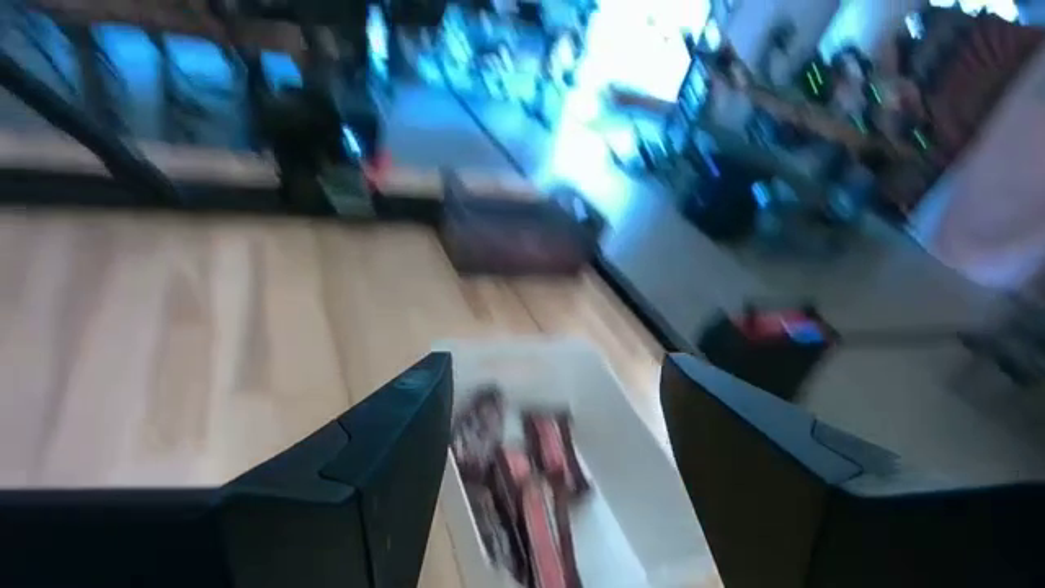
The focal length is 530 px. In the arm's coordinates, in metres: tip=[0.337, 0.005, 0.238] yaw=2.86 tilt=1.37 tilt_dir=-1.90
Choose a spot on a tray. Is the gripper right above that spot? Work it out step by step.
Tray: at (611, 487)
Where the gripper would land: below the picture
Error right in the picture ≈ 0.116 m
Error up in the picture ≈ 0.173 m
Picture right, in the arm's axes = (cos(yaw), sin(yaw)) = (cos(2.86), sin(2.86)) = (-0.961, 0.278)
Picture up, in the arm's axes = (-sin(yaw), cos(yaw)) = (-0.278, -0.961)
Move = error right · picture right + error up · picture up = 0.116 · (-0.961, 0.278) + 0.173 · (-0.278, -0.961) = (-0.160, -0.134) m
Goal = tip + move = (0.337, 0.005) + (-0.160, -0.134) = (0.177, -0.129) m
Distance to move = √((-0.160)² + (-0.134)²) = 0.209 m
Lined up (within 0.02 m)? 0.209 ≥ 0.02, so no
